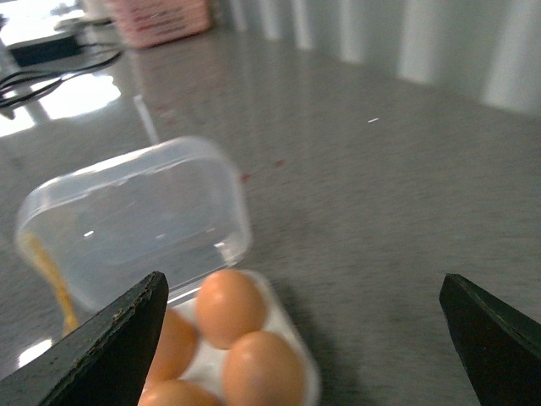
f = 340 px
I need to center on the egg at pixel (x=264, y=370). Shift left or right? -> left
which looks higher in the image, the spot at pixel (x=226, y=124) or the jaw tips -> the spot at pixel (x=226, y=124)
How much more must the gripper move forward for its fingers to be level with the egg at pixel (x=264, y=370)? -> 0.6 inches
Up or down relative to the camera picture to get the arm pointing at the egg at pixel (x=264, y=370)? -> down
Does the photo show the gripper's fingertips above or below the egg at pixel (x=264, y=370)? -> above
